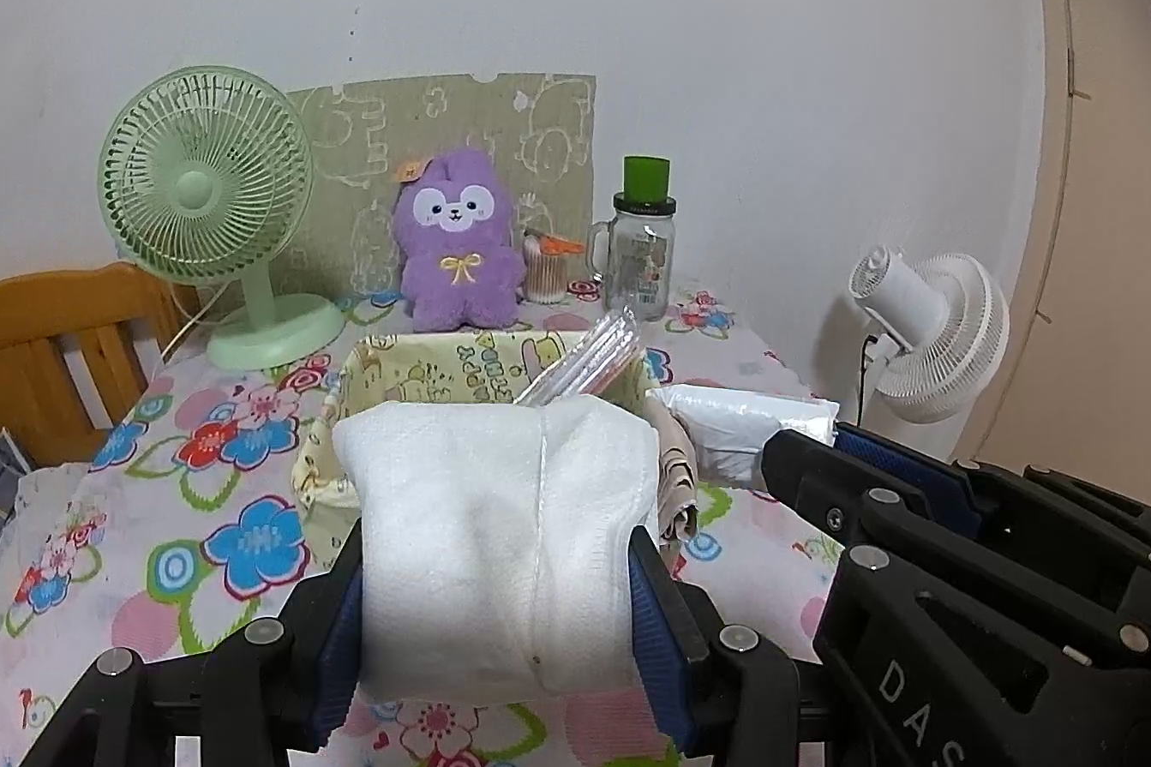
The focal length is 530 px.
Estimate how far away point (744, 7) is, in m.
0.513
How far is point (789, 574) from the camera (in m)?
0.287
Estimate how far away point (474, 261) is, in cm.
55.3
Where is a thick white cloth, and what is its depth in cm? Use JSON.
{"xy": [499, 514], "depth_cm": 10.6}
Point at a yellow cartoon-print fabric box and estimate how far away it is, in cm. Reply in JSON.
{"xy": [470, 367], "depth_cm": 36.2}
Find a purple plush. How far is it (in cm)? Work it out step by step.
Location: (451, 220)
Endpoints: (400, 247), (509, 234)
Size in the image = sqrt((509 - 400)**2 + (247 - 234)**2) = 110 px
Real size ~ 12.3 cm
Distance = focal length * real size / size in the image = 530 * 12.3 / 110 = 59.3 cm
